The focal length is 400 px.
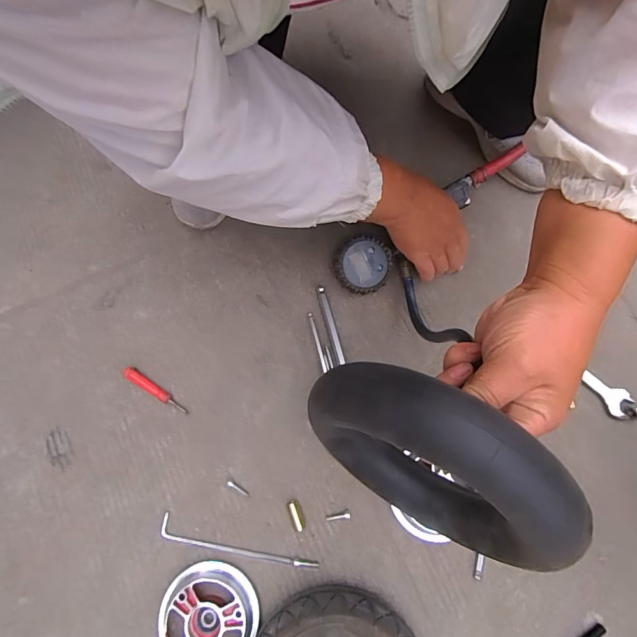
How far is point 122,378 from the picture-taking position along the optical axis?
1.620 ft

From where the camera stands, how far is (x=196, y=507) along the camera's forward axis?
0.46m

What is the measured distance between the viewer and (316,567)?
44.1 centimetres

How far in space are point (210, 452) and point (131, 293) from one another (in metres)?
0.23

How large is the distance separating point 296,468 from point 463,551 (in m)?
0.21

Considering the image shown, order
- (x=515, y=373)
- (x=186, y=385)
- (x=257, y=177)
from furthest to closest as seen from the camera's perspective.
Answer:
(x=186, y=385)
(x=257, y=177)
(x=515, y=373)

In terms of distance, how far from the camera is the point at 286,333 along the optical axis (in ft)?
1.67

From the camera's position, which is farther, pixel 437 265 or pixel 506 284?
pixel 506 284

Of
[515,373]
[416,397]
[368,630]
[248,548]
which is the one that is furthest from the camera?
[248,548]

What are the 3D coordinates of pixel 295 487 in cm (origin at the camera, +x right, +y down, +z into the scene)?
(-2.6, 19.5, 46.3)

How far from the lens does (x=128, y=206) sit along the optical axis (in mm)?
560

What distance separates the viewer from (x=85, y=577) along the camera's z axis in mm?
443

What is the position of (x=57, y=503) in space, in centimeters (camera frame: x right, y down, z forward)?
(-30.5, 21.6, 46.9)

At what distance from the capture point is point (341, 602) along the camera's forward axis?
1.299 feet

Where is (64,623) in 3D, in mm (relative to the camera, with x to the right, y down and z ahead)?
(-273, 328, 430)

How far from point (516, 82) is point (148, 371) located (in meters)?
0.68

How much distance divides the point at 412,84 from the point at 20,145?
592mm

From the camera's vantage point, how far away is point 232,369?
501 millimetres

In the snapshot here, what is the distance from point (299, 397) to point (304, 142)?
0.31 metres

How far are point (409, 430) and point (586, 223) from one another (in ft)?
0.54

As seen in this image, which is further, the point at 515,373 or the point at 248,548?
the point at 248,548

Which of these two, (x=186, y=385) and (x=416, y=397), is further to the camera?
(x=186, y=385)

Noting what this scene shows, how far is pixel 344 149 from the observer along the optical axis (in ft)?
0.97
